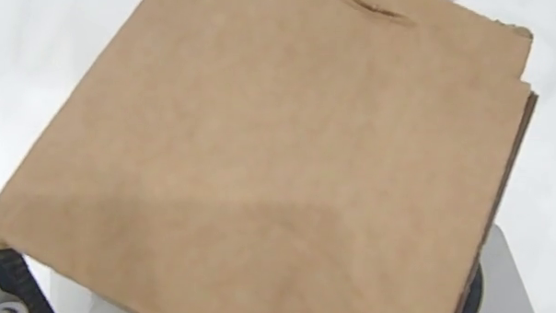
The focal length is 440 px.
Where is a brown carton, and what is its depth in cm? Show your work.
Position in the image: (278, 167)
Edge pixels: (99, 57), (479, 251)
Span in pixels = √((479 - 99)² + (251 - 57)²) = 427 px
True span ≈ 8.7 cm
Distance = focal length · true span / span in pixels = 440 · 8.7 / 427 = 9.0 cm
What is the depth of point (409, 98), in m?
0.094
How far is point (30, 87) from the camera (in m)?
0.166
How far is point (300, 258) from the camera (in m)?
0.082
